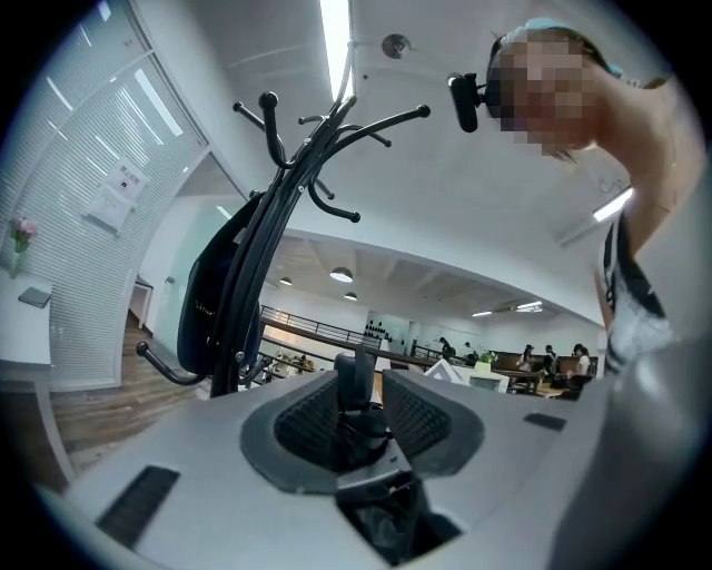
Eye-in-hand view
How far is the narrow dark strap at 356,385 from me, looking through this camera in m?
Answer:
Its depth is about 0.14 metres.
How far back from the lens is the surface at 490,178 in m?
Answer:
Around 1.53 metres.
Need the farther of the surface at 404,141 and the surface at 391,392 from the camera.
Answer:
The surface at 404,141, by depth.
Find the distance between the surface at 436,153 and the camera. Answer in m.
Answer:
It's about 1.54 metres away.
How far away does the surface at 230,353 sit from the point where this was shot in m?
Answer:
The depth is 0.17 metres.
